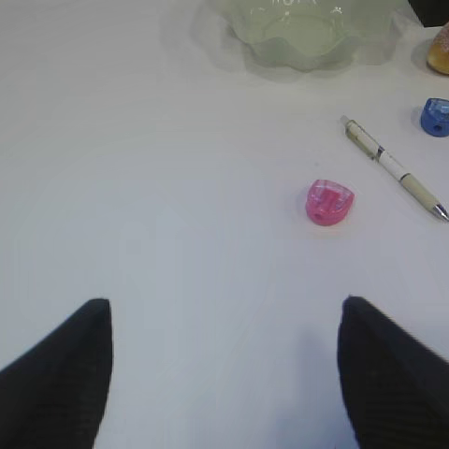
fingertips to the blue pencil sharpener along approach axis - 35.7cm
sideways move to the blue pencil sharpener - Right by 21.6cm
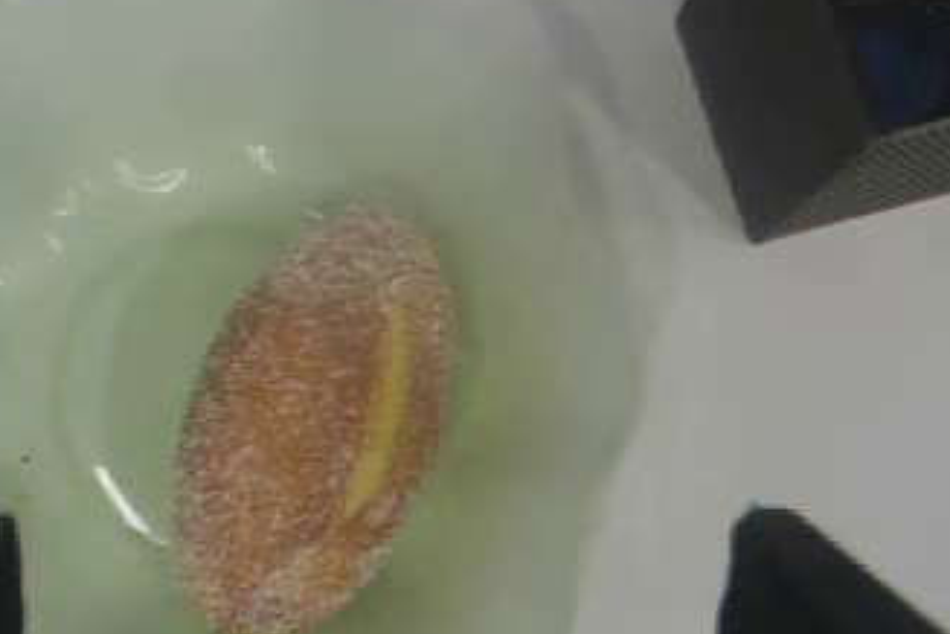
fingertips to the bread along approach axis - 19.0cm
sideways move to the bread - Left by 1.2cm
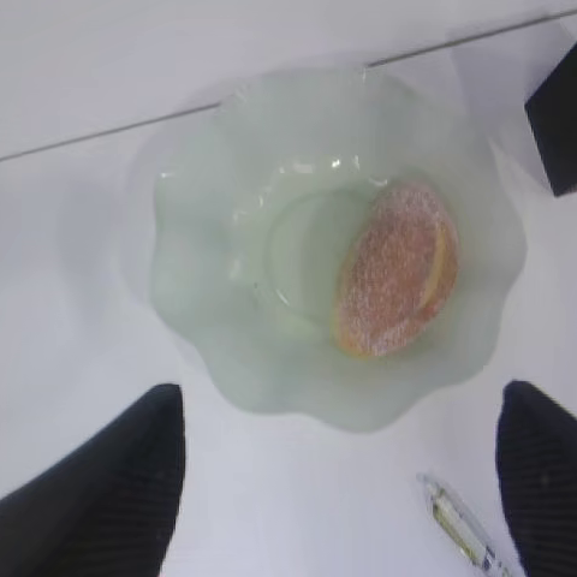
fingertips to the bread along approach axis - 20.9cm
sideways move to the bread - Right by 3.6cm
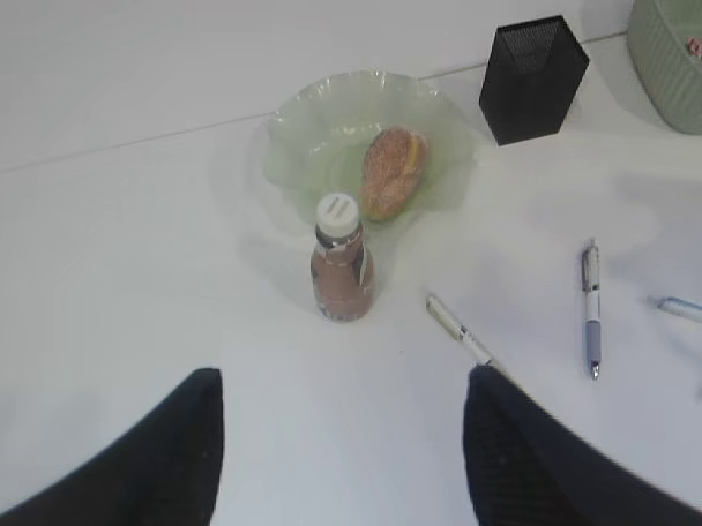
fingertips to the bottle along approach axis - 32.4cm
